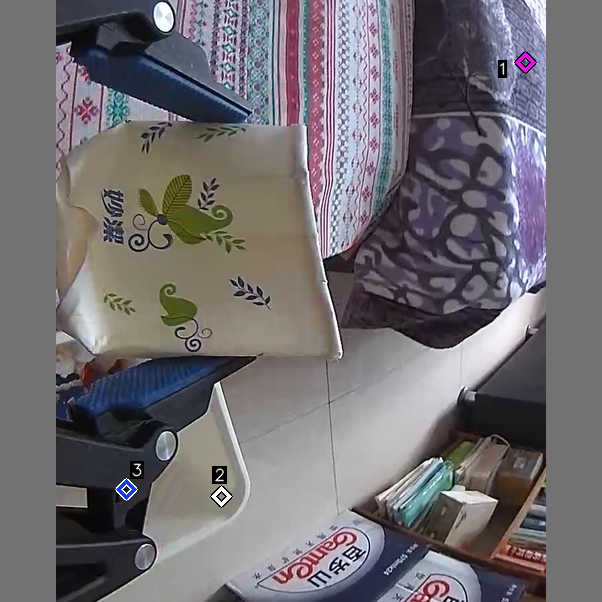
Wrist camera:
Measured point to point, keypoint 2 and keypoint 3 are 33.8 centimetres apart.
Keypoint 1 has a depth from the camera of 52.0 centimetres.
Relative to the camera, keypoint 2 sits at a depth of 36.5 centimetres.
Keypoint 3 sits 6.9 centimetres from the camera.
